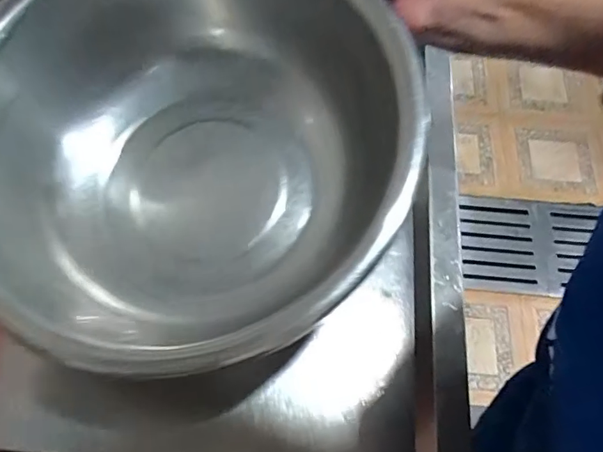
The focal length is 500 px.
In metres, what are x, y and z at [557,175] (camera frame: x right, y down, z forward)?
(0.786, -0.149, 1.574)

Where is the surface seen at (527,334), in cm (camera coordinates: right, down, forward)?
(57.8, 28.4, 127.5)

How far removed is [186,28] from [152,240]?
19.7cm

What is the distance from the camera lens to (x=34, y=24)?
432 mm

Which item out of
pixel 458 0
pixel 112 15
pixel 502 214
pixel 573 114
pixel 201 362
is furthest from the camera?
pixel 573 114

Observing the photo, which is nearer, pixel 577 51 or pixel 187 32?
pixel 577 51

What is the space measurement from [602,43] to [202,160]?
351 millimetres

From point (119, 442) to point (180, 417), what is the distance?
0.166 ft

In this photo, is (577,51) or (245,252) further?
(245,252)

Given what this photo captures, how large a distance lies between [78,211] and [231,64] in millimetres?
201

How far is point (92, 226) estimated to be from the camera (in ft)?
1.479

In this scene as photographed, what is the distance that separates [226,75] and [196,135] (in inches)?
2.59

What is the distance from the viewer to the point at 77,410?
0.397 meters

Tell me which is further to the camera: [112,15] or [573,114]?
[573,114]

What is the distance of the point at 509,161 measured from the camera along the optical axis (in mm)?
1598

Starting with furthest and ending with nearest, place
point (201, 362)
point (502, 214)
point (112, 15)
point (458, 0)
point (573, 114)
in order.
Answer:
point (573, 114), point (502, 214), point (112, 15), point (458, 0), point (201, 362)

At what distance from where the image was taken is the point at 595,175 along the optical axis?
1597mm

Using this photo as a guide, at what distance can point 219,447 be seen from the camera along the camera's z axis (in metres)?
0.393

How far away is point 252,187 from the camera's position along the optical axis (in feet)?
1.674

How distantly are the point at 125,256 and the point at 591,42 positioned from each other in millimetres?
408

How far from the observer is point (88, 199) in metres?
0.462

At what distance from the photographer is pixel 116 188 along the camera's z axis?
47.8 cm

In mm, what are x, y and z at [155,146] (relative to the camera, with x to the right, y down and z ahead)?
(-147, -77, 502)
